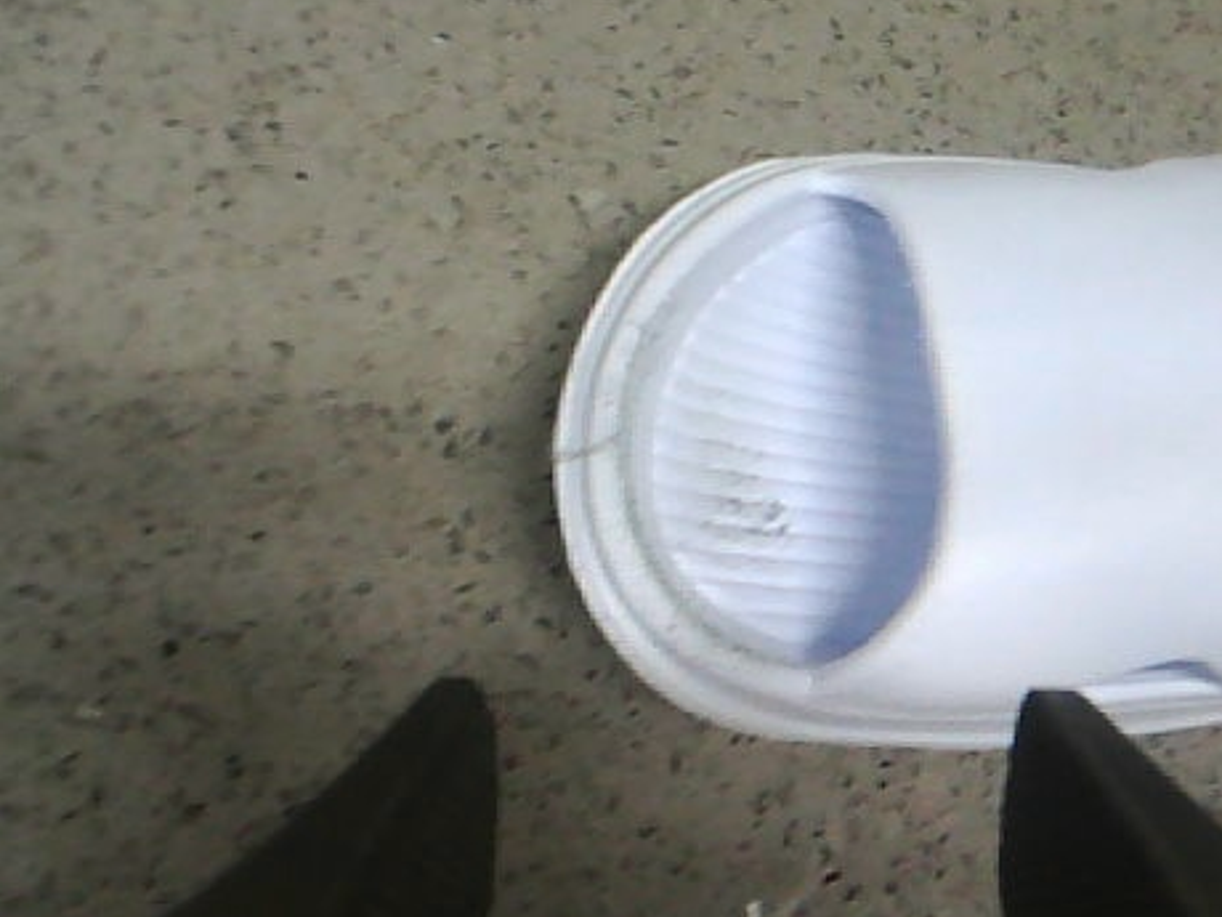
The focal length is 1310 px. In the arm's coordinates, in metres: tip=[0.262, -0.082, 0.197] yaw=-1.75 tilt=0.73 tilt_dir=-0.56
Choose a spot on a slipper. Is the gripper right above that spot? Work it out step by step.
Slipper: at (931, 437)
Where the gripper would land: (557, 790)
Gap right in the picture: about 0.042 m
Gap up in the picture: about 0.048 m
Picture right, in the arm's axes = (cos(yaw), sin(yaw)) = (cos(-1.75), sin(-1.75)) = (-0.178, -0.984)
Picture up, in the arm's axes = (-sin(yaw), cos(yaw)) = (0.984, -0.178)
Move = gap right * picture right + gap up * picture up = 0.042 * (-0.178, -0.984) + 0.048 * (0.984, -0.178) = (0.040, -0.050) m
New position = tip + move = (0.262, -0.082) + (0.040, -0.050) = (0.302, -0.132) m
Distance to move = sqrt(0.040^2 + (-0.050)^2) = 0.064 m
Lined up (within 0.02 m)? 0.064 >= 0.02, so no
